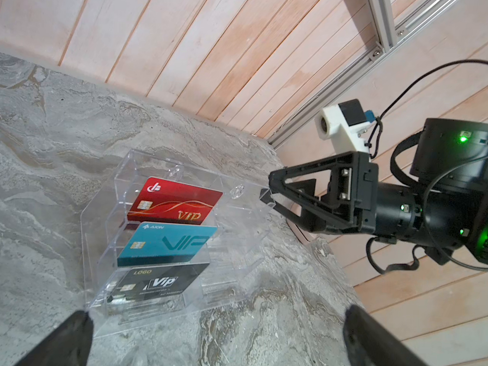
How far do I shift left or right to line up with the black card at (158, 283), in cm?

left by 5.1cm

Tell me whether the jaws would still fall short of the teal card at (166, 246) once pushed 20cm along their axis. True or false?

false

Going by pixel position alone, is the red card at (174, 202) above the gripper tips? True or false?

true

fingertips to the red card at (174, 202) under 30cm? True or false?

true

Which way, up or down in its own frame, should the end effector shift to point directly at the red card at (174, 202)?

down

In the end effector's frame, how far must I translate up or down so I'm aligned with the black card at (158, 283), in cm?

down by 9.4cm

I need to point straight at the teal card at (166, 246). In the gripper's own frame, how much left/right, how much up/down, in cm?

left by 4.3cm, then down by 6.4cm

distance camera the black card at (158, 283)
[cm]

22.5cm

